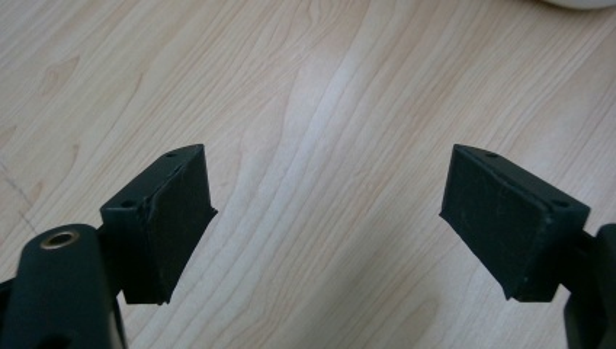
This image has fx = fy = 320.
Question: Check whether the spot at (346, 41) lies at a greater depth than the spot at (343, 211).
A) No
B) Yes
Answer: B

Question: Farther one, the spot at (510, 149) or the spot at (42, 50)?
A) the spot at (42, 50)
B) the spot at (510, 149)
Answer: A

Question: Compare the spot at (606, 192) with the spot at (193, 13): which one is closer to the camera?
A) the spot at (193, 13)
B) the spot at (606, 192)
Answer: B

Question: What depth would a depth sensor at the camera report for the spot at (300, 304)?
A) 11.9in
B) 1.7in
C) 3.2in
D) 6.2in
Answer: D

